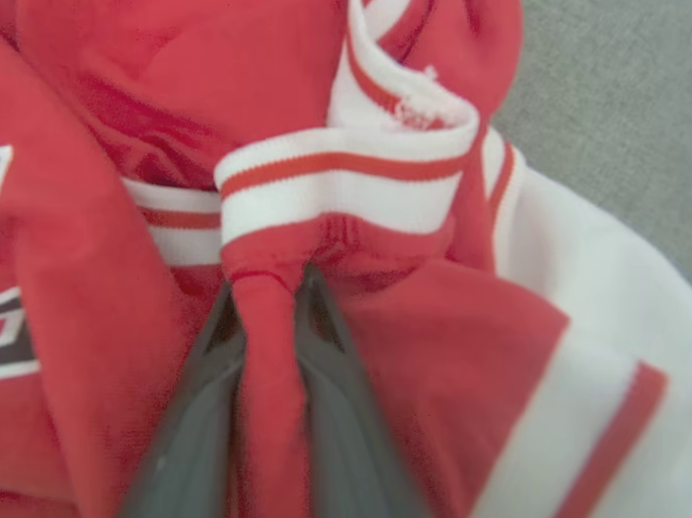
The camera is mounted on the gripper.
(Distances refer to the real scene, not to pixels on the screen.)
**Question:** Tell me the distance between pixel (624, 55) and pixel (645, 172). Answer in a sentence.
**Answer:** The distance separating pixel (624, 55) and pixel (645, 172) is roughly 1.7 inches.

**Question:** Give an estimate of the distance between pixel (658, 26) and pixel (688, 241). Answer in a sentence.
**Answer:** The real-world distance between pixel (658, 26) and pixel (688, 241) is approximately 3.1 inches.

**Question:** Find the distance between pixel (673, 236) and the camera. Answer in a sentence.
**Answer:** From the lens, pixel (673, 236) is about 5.8 inches away.

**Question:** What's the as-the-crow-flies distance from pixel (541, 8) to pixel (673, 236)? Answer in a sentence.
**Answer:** Pixel (541, 8) and pixel (673, 236) sit about 3.2 inches from each other.

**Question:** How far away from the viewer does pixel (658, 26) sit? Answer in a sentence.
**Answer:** Looking through the camera, pixel (658, 26) is about 7.0 inches away.

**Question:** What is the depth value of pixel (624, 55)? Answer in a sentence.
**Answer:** Looking through the camera, pixel (624, 55) is about 6.6 inches away.

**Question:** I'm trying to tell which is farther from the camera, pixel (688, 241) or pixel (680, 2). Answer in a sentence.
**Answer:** Comparing pixel (688, 241) with pixel (680, 2), the object at greater depth is pixel (680, 2).

